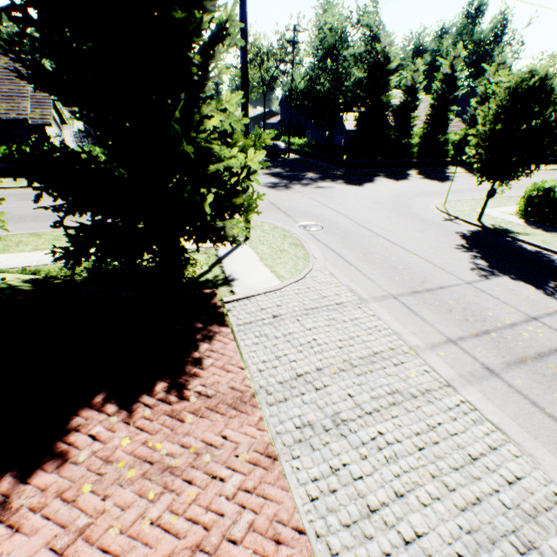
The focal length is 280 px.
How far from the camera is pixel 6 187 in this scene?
640 inches

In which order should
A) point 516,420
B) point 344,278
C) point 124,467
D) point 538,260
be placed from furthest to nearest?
point 538,260 → point 344,278 → point 516,420 → point 124,467

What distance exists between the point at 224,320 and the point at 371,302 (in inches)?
146

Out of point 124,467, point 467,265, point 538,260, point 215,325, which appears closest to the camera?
point 124,467

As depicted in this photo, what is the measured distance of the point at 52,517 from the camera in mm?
2867

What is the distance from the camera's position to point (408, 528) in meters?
3.16

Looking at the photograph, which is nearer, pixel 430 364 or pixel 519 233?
pixel 430 364

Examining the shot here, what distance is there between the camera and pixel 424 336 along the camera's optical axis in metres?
6.07

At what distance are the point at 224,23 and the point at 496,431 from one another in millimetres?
8425

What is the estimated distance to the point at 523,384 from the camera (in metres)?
5.04

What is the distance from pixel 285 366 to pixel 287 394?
0.60 metres

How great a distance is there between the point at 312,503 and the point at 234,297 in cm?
459

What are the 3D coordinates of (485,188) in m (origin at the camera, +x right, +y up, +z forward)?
(15.91, 6.93, 21.44)

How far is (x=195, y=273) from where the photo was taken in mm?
7980

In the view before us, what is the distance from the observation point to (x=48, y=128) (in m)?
21.3

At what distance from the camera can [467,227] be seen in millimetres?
12945

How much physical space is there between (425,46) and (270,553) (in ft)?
321

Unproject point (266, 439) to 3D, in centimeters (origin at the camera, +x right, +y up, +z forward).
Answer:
(-17, -232, 403)

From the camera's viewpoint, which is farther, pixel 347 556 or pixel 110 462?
pixel 110 462

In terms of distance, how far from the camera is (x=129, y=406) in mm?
4098

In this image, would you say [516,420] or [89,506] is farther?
[516,420]

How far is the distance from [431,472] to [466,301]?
5.14m

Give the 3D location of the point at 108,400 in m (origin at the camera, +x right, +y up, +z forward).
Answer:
(-2.51, -1.81, 4.11)
